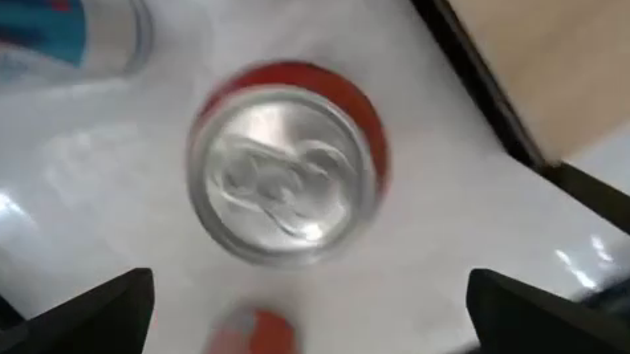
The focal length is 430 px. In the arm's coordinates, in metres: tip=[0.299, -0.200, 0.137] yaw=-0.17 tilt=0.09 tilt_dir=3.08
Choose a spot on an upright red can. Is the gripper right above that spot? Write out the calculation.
Upright red can: pixel (288, 179)
Spot straight below the gripper: (308, 251)
Error right in the picture ≈ -0.006 m
Error up in the picture ≈ 0.021 m
Picture right, in the arm's axes = (cos(yaw), sin(yaw)) = (cos(-0.17), sin(-0.17)) = (0.986, -0.169)
Picture up, in the arm's axes = (-sin(yaw), cos(yaw)) = (0.169, 0.986)
Move = error right × picture right + error up × picture up = -0.006 × (0.986, -0.169) + 0.021 × (0.169, 0.986) = (-0.002, 0.022) m
New position = tip + move = (0.299, -0.200) + (-0.002, 0.022) = (0.297, -0.178) m
Distance to move = √((-0.002)² + 0.022²) = 0.022 m
Lined up (within 0.02 m)? 0.022 ≥ 0.02, so no
